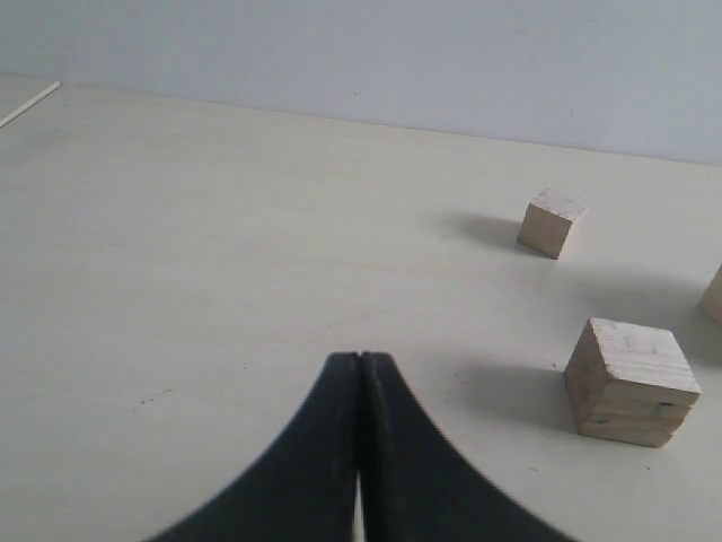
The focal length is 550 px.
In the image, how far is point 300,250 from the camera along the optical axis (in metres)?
0.45

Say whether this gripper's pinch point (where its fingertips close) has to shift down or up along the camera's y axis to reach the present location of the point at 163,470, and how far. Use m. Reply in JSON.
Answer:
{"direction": "down", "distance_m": 0.082}

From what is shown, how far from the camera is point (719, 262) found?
1.639 feet

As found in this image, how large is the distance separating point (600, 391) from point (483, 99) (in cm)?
42.1

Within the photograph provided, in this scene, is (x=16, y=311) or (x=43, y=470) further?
(x=16, y=311)

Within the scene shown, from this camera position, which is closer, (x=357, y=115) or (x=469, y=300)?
(x=469, y=300)

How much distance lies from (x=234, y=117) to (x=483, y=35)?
0.29 metres

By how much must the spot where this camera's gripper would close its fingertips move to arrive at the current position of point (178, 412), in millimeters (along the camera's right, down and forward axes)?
(-103, 62, 194)

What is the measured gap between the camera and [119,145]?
0.57 metres

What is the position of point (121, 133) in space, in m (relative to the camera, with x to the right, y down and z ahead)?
(-0.248, -0.117, 0.585)

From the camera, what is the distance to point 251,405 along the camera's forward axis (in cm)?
32.2

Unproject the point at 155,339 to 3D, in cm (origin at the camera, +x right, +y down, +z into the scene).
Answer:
(-13.0, 6.0, 35.7)

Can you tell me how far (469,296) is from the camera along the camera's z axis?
0.42 metres

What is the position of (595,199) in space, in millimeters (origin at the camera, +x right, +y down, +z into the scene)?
(243, -48, 574)

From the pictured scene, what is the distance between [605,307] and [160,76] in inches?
21.34

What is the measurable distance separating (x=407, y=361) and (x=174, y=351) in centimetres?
14.9

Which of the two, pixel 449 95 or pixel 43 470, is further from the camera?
pixel 449 95

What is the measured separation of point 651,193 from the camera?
0.60 meters

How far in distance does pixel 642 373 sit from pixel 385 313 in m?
0.17

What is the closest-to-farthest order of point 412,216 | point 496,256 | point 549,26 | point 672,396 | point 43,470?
point 43,470, point 672,396, point 496,256, point 412,216, point 549,26

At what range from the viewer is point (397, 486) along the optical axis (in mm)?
70

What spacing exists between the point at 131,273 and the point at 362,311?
0.559 feet

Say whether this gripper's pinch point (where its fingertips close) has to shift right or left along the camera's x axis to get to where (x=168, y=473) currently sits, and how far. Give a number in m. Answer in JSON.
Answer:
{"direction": "left", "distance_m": 0.098}

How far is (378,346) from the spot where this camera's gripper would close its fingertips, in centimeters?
25.4

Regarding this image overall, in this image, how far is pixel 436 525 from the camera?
0.06 metres

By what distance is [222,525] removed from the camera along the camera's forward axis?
60 mm

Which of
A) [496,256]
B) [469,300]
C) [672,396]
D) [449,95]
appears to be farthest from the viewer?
[449,95]
